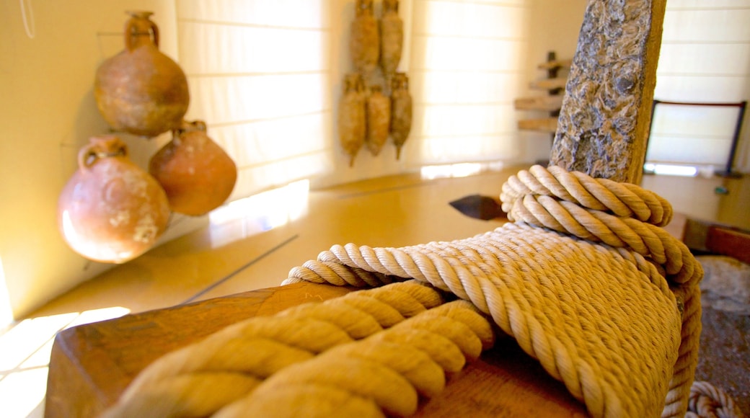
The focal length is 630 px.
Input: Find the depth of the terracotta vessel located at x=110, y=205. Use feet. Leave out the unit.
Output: 7.7
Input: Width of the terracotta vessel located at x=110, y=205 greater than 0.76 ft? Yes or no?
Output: yes
